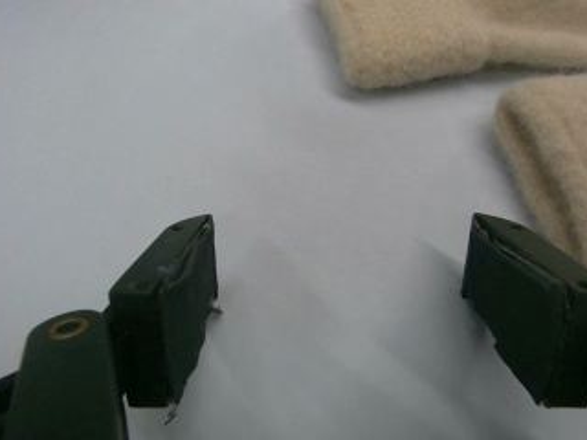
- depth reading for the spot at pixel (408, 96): 14.6 cm
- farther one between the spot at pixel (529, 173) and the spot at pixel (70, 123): The spot at pixel (70, 123)
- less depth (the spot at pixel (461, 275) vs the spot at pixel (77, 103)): The spot at pixel (461, 275)
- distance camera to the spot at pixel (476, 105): 14.2 cm
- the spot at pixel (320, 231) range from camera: 11.8 cm
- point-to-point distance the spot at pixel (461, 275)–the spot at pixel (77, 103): 14.8 cm
